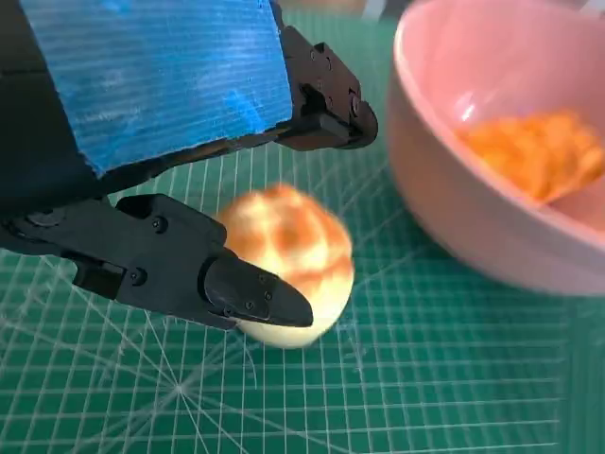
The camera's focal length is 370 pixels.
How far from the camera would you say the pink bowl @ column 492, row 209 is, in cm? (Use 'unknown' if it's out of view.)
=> 13.4
